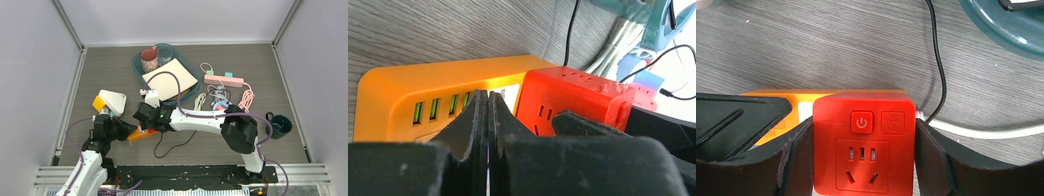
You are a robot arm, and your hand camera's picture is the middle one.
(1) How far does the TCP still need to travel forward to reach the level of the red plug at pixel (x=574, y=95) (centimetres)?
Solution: Approximately 0.7 centimeters
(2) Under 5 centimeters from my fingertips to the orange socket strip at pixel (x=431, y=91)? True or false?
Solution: True
